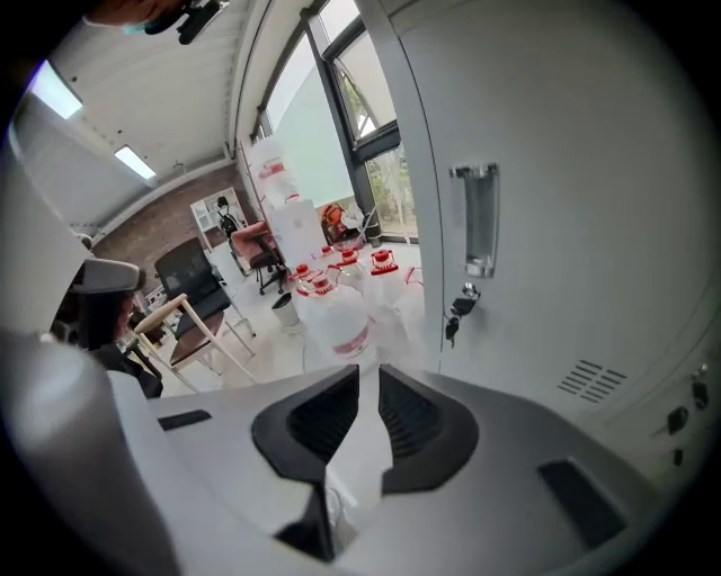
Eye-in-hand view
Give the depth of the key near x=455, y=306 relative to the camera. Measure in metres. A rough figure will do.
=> 0.16m
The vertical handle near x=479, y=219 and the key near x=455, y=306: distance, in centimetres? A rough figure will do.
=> 9cm
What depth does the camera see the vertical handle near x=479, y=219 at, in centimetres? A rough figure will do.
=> 13cm
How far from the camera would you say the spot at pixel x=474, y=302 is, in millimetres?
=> 160mm
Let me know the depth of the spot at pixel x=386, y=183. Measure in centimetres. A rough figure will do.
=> 110cm
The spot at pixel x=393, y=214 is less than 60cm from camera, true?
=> no
